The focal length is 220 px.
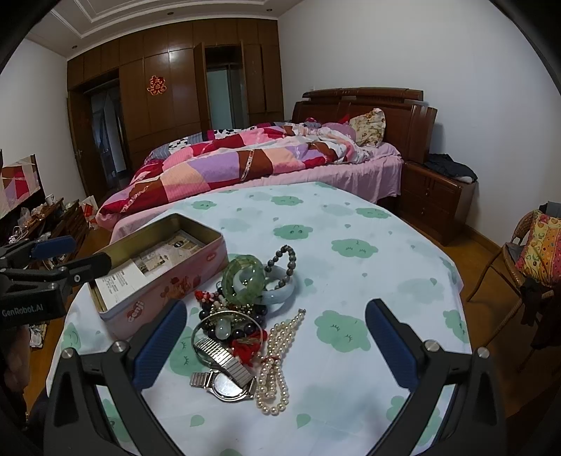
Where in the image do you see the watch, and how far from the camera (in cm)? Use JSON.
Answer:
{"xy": [224, 381], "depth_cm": 15.8}

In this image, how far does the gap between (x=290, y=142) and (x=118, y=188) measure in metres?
3.536

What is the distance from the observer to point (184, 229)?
368mm

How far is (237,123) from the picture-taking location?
3390 mm

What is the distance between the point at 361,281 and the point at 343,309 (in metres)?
0.053

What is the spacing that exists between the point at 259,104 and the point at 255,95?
168 mm

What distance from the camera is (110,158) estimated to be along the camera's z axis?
10.848ft

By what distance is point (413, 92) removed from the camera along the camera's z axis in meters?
1.140

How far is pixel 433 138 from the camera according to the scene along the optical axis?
1262 mm

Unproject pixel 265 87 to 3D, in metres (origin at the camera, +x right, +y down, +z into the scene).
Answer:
(-0.139, -2.503, 2.890)

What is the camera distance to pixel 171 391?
0.473 ft

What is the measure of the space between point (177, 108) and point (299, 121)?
1.820 meters

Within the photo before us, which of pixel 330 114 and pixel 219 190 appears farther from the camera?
pixel 330 114

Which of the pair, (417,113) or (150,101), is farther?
(150,101)

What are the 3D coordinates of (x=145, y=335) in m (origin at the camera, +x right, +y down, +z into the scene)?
(-0.052, 0.039, 0.069)

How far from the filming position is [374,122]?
1444mm

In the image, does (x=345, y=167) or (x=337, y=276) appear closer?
(x=337, y=276)

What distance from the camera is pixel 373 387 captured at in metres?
0.136
